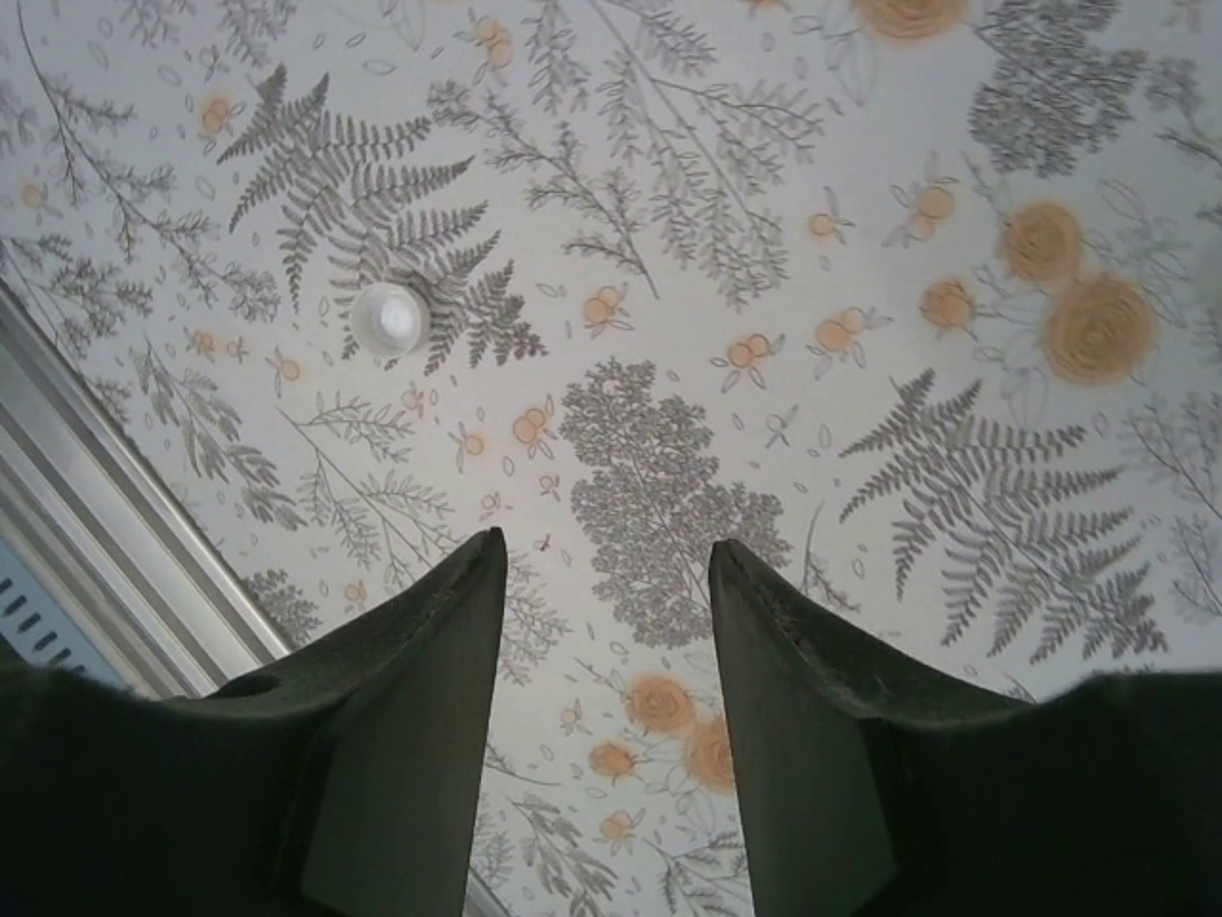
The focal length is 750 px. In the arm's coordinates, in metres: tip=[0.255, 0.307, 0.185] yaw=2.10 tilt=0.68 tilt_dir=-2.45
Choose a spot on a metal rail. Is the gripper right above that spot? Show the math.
Metal rail: pixel (115, 516)
Where the gripper would land: (665, 420)
Offset right in the image: about -0.267 m
Offset up in the image: about -0.053 m
Image right, in the arm's axes = (cos(yaw), sin(yaw)) = (cos(2.10), sin(2.10)) = (-0.505, 0.863)
Image up, in the arm's axes = (-sin(yaw), cos(yaw)) = (-0.863, -0.505)
Move = offset right * image right + offset up * image up = -0.267 * (-0.505, 0.863) + (-0.053) * (-0.863, -0.505) = (0.181, -0.204) m
New position = tip + move = (0.255, 0.307) + (0.181, -0.204) = (0.436, 0.103) m
Distance to move = sqrt(0.181^2 + (-0.204)^2) = 0.273 m
Lined up (within 0.02 m)? 0.273 >= 0.02, so no
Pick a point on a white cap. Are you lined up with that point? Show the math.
White cap: pixel (388, 319)
Where the gripper would land: (665, 420)
Offset right in the image: about -0.116 m
Offset up in the image: about 0.042 m
Image right, in the arm's axes = (cos(yaw), sin(yaw)) = (cos(2.10), sin(2.10)) = (-0.505, 0.863)
Image up, in the arm's axes = (-sin(yaw), cos(yaw)) = (-0.863, -0.505)
Move = offset right * image right + offset up * image up = -0.116 * (-0.505, 0.863) + 0.042 * (-0.863, -0.505) = (0.022, -0.121) m
New position = tip + move = (0.255, 0.307) + (0.022, -0.121) = (0.277, 0.186) m
Distance to move = sqrt(0.022^2 + (-0.121)^2) = 0.123 m
Lined up (within 0.02 m)? 0.123 >= 0.02, so no
